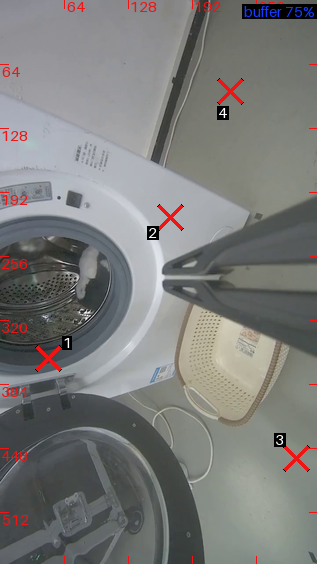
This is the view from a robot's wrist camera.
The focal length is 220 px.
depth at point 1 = 48 centimetres
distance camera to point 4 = 67 centimetres
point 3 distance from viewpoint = 50 centimetres
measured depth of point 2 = 44 centimetres
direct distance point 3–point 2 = 64 centimetres
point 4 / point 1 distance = 95 centimetres
